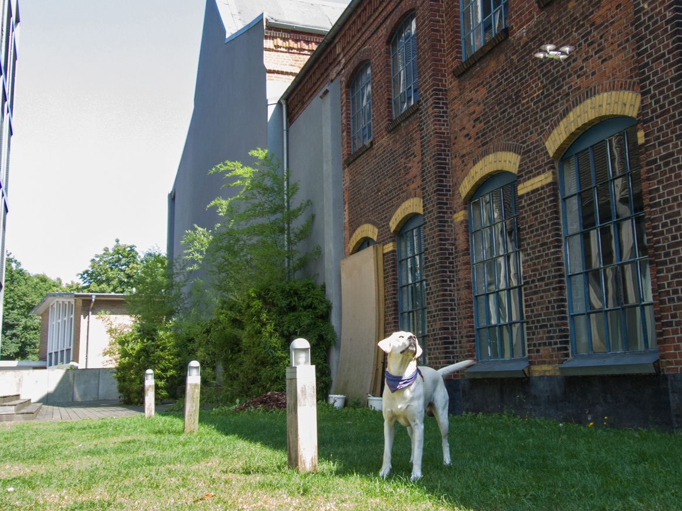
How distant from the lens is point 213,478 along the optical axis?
5566mm

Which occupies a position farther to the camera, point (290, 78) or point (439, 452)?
point (290, 78)

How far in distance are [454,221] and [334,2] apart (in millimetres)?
19199

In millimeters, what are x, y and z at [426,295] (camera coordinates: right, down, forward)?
(1496, 707, 12707)

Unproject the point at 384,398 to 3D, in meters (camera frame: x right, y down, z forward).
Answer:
(0.35, 1.16, 5.86)

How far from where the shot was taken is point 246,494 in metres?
4.87

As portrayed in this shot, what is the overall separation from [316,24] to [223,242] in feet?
33.2

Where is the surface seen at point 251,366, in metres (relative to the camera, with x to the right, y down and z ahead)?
(-2.04, 2.54, 16.43)

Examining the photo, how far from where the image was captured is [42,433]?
11.1m

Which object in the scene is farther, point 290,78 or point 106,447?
point 290,78

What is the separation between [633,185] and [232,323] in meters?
11.3

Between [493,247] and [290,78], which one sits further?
[290,78]

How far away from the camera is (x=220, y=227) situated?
21381 mm

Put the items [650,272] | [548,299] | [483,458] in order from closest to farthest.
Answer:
1. [483,458]
2. [650,272]
3. [548,299]

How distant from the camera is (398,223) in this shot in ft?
45.6

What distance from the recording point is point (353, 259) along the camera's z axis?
1567 cm

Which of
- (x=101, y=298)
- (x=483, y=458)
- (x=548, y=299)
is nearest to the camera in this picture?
(x=483, y=458)

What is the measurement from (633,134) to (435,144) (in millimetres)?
4280

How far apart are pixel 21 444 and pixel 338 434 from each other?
409cm

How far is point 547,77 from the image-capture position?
32.3 ft

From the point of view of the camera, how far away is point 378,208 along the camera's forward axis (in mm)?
14957

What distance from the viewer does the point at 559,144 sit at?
9.48m

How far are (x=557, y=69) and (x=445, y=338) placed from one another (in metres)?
4.61
